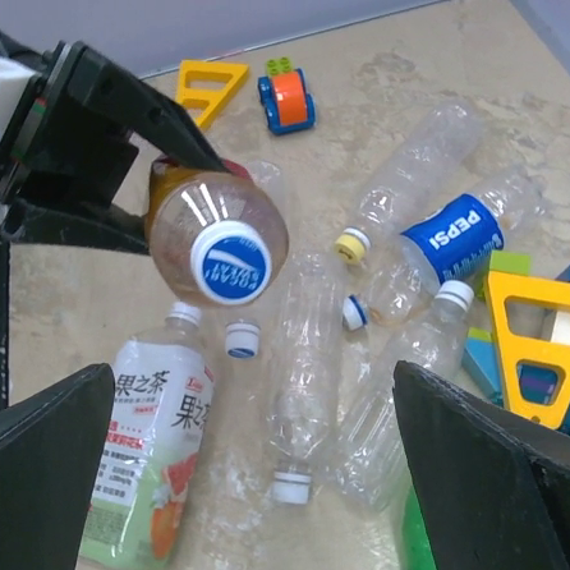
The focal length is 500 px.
After releasing the white cap at (242, 344), which way in the camera image should the wrist move to get to the green bottle at (418, 561), left or right? Return JSON. -> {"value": "right"}
Horizontally speaking, is the yellow cap at (350, 248) between the white cap at (242, 344) and the right edge of the image? Return JSON. -> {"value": "yes"}
If a tool sits on the right side of the yellow cap at (350, 248) in the camera's view and pushes it sideways, will the yellow cap at (350, 248) move away from the gripper? Return JSON. -> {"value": "no"}
If the green bottle at (418, 561) were slid sideways to the nearer side edge of the photo, which edge would it reach, left or right? Return JSON. -> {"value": "right"}
